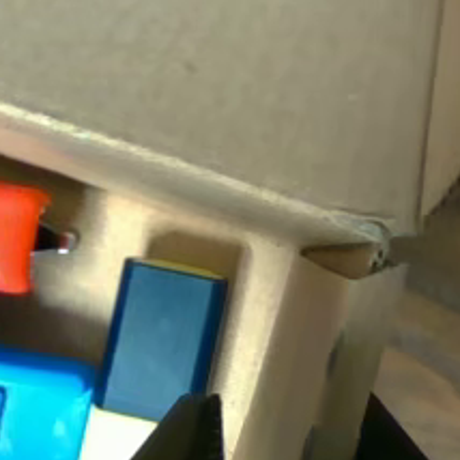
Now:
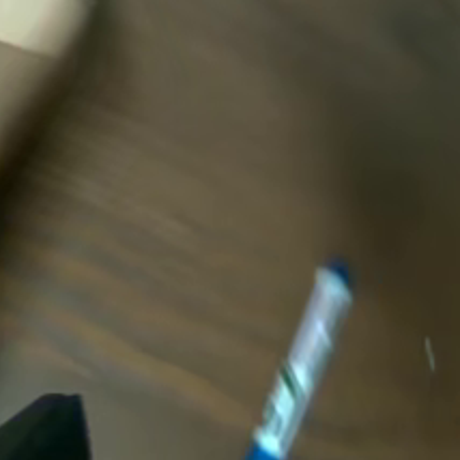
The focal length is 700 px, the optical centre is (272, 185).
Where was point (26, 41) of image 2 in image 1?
out of view
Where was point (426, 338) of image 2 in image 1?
out of view
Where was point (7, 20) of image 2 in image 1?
out of view
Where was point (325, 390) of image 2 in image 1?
out of view
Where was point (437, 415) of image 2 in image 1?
out of view
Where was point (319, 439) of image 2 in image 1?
out of view
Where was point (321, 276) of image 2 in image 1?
out of view
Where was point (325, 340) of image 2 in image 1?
out of view
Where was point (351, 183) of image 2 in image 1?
out of view
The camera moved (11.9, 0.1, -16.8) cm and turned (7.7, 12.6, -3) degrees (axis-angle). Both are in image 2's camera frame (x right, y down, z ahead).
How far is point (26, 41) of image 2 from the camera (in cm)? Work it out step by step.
In image 1: out of view, so can't triangulate
Depth by eye ~ 34.2 cm
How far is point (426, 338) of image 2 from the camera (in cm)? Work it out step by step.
In image 1: out of view, so can't triangulate
Depth by eye ~ 38.9 cm
